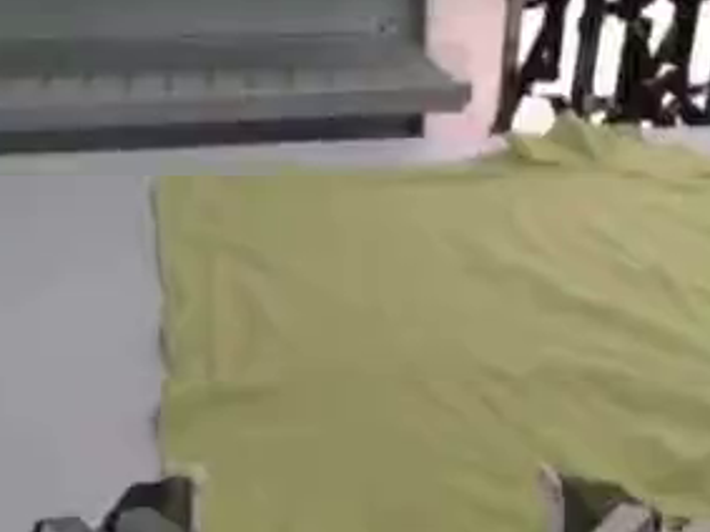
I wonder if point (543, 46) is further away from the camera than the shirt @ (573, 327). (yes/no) Yes
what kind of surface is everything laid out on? it's on a plain, flat surface that looks pale grey or white.
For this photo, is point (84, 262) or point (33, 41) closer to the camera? Between point (84, 262) and point (33, 41), the one that comes first in depth is point (84, 262).
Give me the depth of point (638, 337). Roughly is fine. From the viewpoint of this photo, point (638, 337) is 43 cm away.
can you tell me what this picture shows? a wrinkled yellow-green cloth is spread on a pale surface, with a grey ledge-like object and a dark openwork pattern behind it and gripper tips at the bottom edge.
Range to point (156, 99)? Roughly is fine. From where the picture was taken, point (156, 99) is about 110 cm away.
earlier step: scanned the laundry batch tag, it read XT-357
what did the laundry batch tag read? XT-357
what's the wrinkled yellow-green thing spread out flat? a piece of fabric, maybe a shirt
